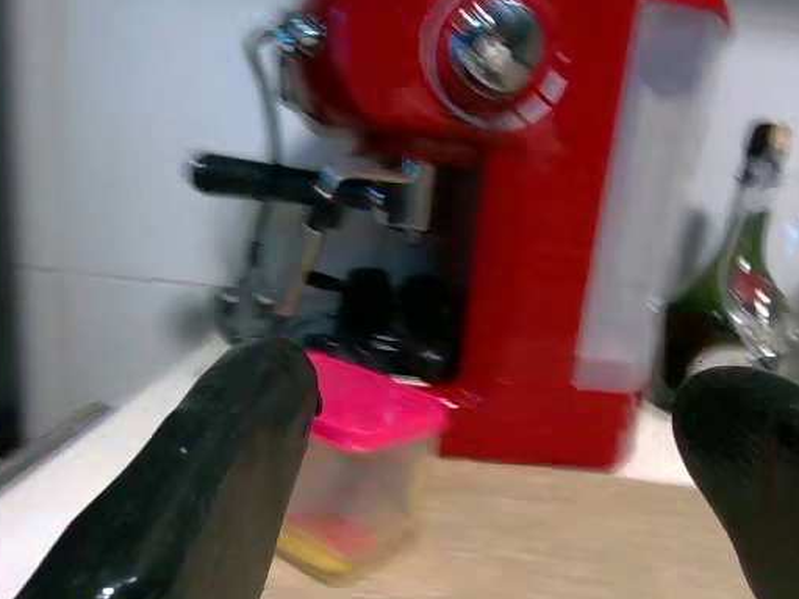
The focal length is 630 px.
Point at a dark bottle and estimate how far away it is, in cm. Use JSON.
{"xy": [699, 338], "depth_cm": 50.3}
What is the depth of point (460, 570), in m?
0.267
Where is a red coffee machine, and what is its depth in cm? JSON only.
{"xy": [530, 94], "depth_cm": 33.9}
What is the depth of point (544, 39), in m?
0.332
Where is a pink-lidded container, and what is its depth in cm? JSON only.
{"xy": [377, 427], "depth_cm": 23.8}
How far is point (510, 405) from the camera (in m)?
0.385
